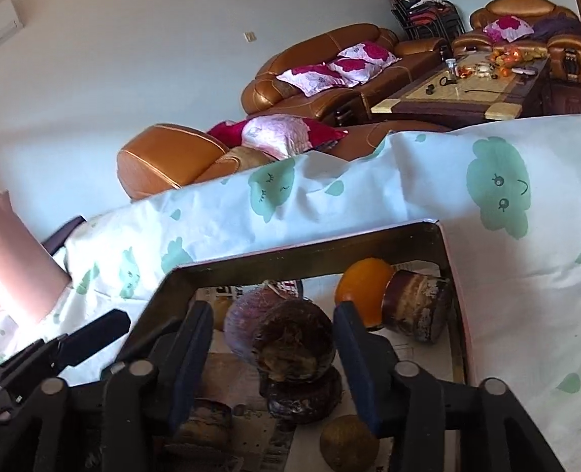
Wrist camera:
Euclidean pixel (180, 440)–the pink kettle @ (3, 254) (inches)	17.4
distance camera to the dark brown fruit @ (296, 347) (inches)	4.3
the pink kettle @ (3, 254) depth from viewpoint (inches)	12.8
pixel (370, 279) depth (inches)	6.5
range offset pixel (25, 144) behind pixel (292, 134) (inches)	12.1
